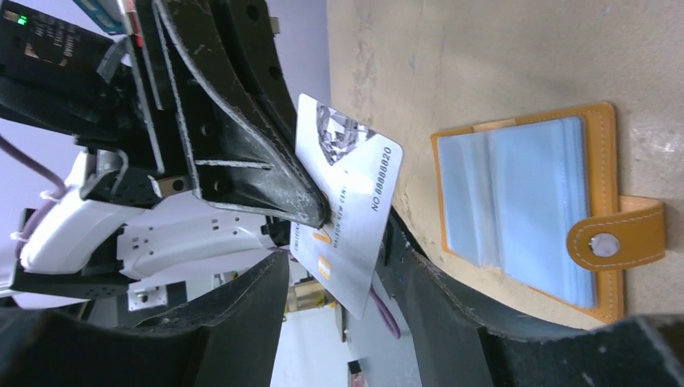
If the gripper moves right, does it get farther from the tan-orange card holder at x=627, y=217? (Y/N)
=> N
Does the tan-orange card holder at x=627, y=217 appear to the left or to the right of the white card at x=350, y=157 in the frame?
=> Right
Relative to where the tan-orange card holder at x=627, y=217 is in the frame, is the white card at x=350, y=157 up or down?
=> Up
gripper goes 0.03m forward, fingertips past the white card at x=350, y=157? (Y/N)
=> Y
